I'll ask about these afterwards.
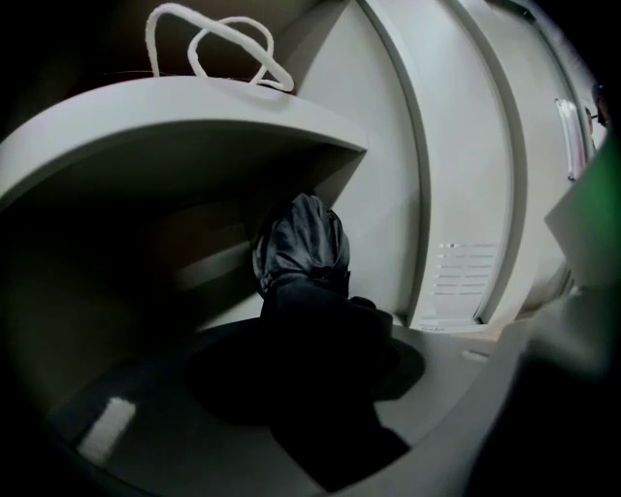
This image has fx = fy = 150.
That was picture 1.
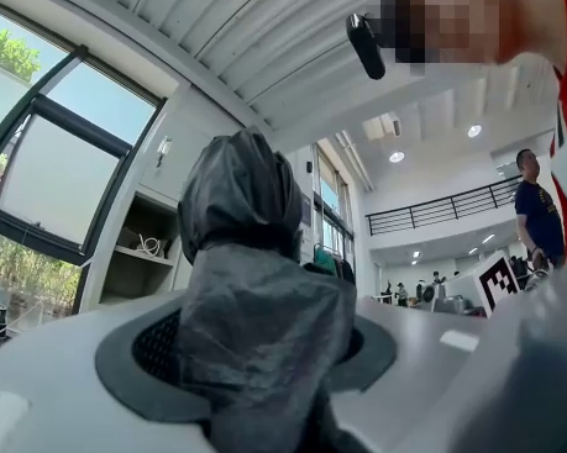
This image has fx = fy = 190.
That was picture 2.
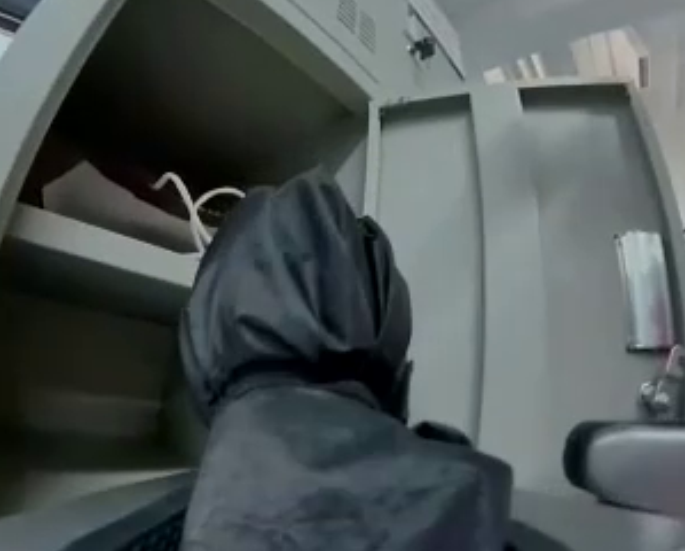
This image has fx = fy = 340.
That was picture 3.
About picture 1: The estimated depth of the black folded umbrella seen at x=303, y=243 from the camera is 112 millimetres.
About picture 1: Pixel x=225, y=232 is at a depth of 335 millimetres.
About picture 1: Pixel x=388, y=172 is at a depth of 114 millimetres.
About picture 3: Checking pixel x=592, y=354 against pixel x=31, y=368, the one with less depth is pixel x=592, y=354.
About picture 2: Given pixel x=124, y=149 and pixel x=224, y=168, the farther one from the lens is pixel x=124, y=149.
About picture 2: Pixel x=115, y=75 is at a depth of 899 millimetres.
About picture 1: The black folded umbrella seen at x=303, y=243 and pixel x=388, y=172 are 99 millimetres apart.
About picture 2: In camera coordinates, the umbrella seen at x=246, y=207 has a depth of 89 millimetres.
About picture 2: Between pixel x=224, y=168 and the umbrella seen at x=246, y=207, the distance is 25 millimetres.
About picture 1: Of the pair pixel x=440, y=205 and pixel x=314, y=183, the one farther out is pixel x=314, y=183.
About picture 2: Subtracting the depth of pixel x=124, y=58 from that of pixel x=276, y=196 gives -723 millimetres.
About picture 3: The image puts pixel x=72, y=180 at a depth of 262 millimetres.
